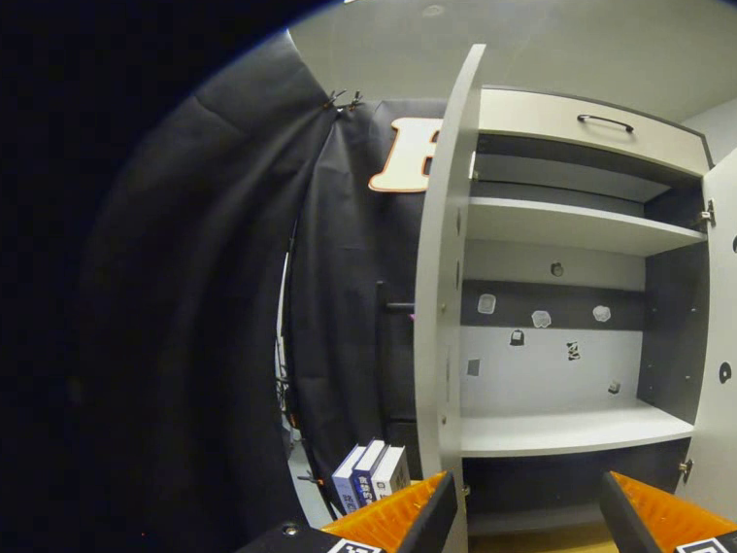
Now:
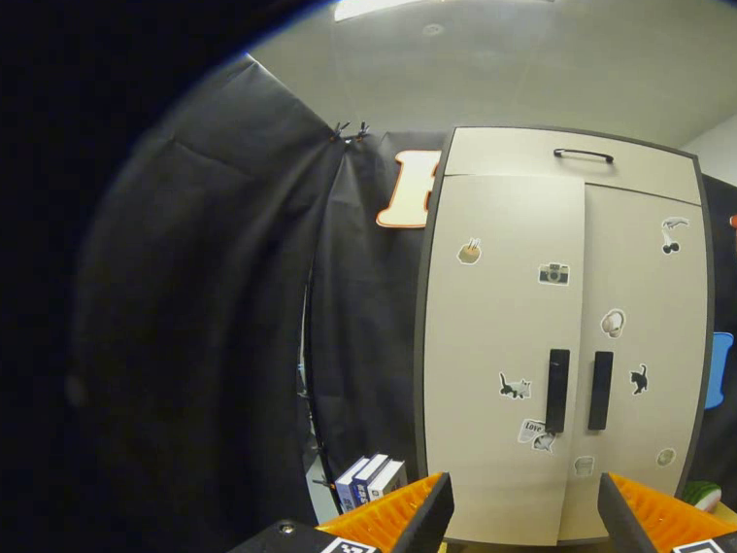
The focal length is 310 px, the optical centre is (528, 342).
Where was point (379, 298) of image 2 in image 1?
[368, 268]
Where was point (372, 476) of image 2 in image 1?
[374, 466]
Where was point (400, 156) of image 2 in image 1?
[396, 123]
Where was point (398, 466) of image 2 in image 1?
[399, 452]
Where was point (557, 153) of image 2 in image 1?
[581, 118]
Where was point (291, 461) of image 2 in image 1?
[273, 452]
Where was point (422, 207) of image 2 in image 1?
[420, 172]
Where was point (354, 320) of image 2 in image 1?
[340, 292]
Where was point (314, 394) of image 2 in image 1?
[294, 376]
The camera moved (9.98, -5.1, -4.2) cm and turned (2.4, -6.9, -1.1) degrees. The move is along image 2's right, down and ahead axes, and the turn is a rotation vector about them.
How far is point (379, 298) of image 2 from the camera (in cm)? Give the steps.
In image 1: (368, 268)
Lens distortion: too large to triangulate
Estimated depth ≈ 78.1 cm
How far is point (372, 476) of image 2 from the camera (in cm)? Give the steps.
In image 1: (374, 466)
Lens distortion: too large to triangulate
Estimated depth ≈ 53.9 cm
